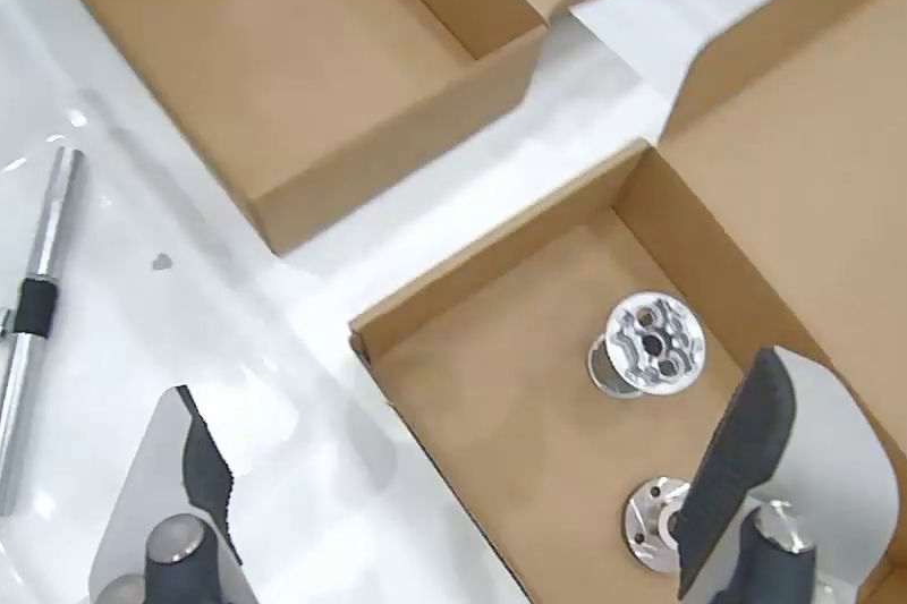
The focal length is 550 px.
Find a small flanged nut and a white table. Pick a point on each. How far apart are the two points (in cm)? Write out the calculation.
Small flanged nut: pixel (649, 529), depth ≈ 30.1 cm
White table: pixel (314, 302), depth ≈ 33.6 cm
Gap across the image ≈ 23.5 cm
Depth gap = 33.6 - 30.1 = 3.5 cm
Straight-line distance = √(gap across the image² + depth gap²) = √(23.5² + 3.5²) = 23.8 cm
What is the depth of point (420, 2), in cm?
40.5
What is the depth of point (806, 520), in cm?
7.7
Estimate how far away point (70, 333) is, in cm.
31.1
